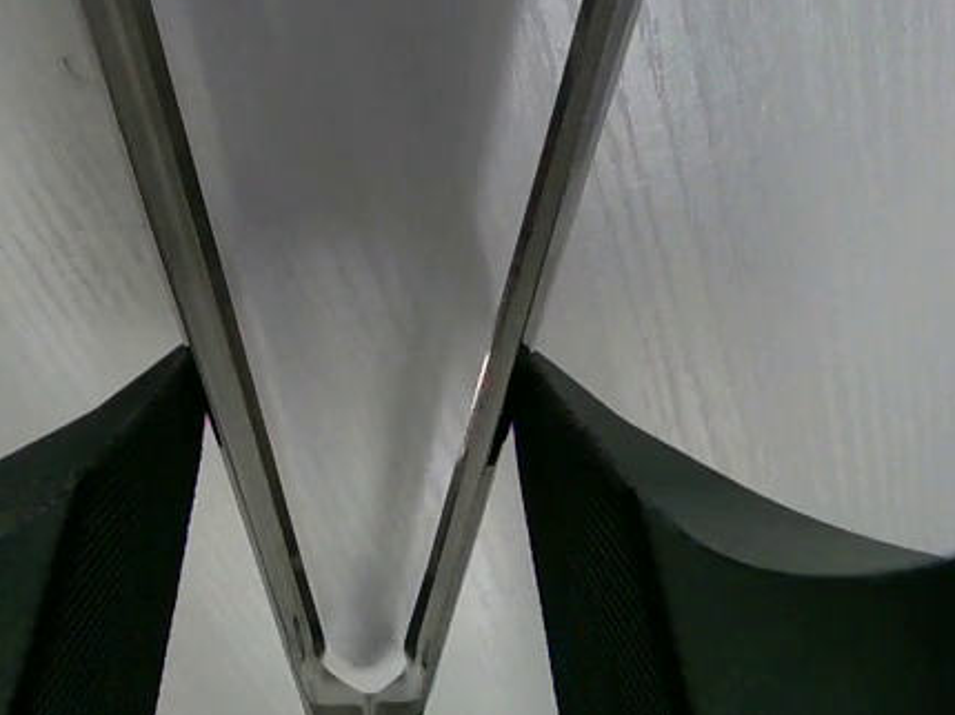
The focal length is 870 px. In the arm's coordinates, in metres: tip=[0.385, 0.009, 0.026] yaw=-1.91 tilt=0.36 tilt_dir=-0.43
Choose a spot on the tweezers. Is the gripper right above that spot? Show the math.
Tweezers: pixel (161, 225)
Spot straight below the gripper: (356, 330)
Error right in the image ≈ -0.032 m
Error up in the image ≈ 0.023 m
Image right, in the arm's axes = (cos(yaw), sin(yaw)) = (cos(-1.91), sin(-1.91)) = (-0.333, -0.943)
Image up, in the arm's axes = (-sin(yaw), cos(yaw)) = (0.943, -0.333)
Move = error right · image right + error up · image up = -0.032 · (-0.333, -0.943) + 0.023 · (0.943, -0.333) = (0.032, 0.023) m
Goal = tip + move = (0.385, 0.009) + (0.032, 0.023) = (0.417, 0.032) m
Length of the move = √(0.032² + 0.023²) = 0.039 m
Lined up (within 0.02 m)? 0.039 ≥ 0.02, so no
